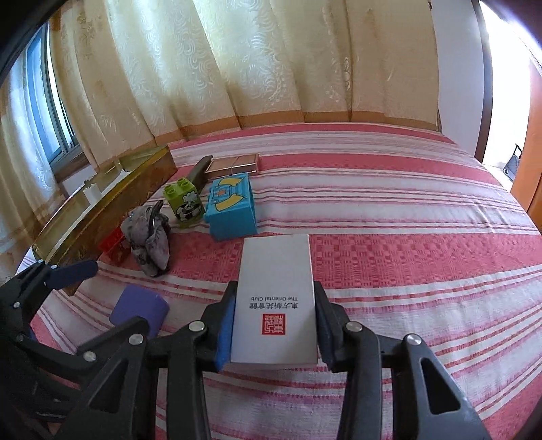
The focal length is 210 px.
2 cm wide hole, the white box pass or not
No
How far back from the lens is the white box (cm)?
10.4 cm
Checking: how far is the purple block from my camera right now (cm)?
12.3 cm
